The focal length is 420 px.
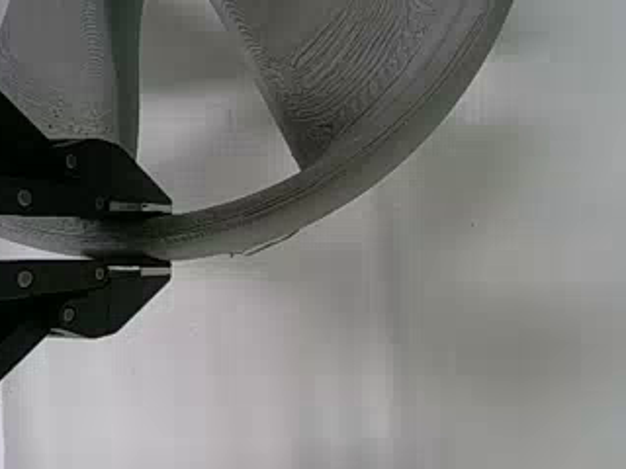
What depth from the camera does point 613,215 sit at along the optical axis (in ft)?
0.89

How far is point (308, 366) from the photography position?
0.911 feet

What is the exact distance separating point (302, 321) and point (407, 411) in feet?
0.30

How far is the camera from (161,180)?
289mm

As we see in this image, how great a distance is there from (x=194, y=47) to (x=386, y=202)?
16.7cm

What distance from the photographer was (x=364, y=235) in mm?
282

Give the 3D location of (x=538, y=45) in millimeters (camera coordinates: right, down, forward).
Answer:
(158, -133, 285)

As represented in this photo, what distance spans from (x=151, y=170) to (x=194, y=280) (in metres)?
0.08

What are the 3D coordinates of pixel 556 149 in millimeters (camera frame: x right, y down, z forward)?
(167, -58, 278)

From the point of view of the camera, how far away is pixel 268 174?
0.28 metres

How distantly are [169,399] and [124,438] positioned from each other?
0.129 ft

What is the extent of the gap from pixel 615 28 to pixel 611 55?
2.0cm

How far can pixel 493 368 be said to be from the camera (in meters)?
0.27

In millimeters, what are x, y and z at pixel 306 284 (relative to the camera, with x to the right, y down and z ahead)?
(-4, 33, 282)

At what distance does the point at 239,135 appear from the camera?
0.942ft

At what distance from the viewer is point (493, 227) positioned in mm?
277

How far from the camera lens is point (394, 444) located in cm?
27.1

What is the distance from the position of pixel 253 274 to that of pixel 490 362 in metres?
0.17
